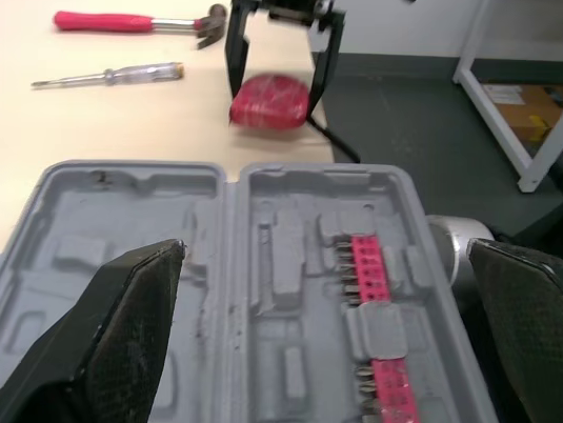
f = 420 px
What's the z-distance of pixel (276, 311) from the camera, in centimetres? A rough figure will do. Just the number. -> 22
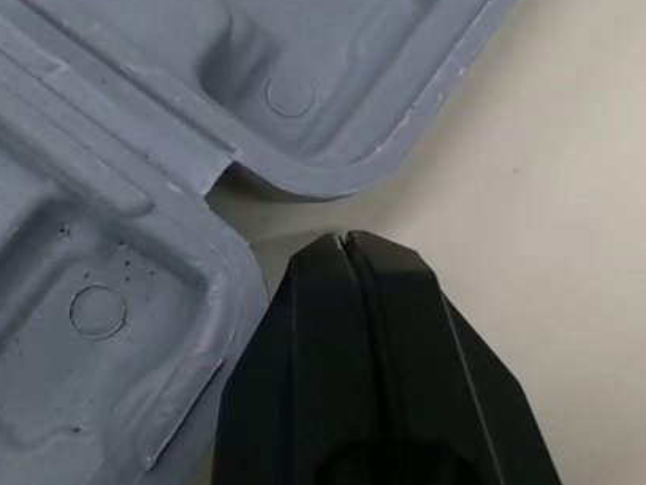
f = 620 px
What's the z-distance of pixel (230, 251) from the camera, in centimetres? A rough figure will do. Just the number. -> 8
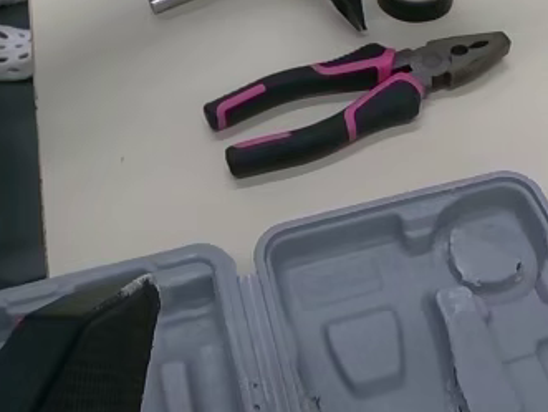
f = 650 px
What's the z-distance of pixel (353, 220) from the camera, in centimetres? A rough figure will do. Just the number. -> 26
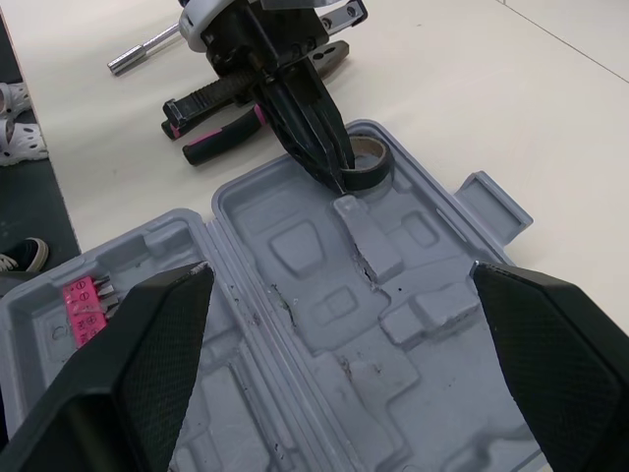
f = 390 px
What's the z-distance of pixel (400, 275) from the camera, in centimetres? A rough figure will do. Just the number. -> 21
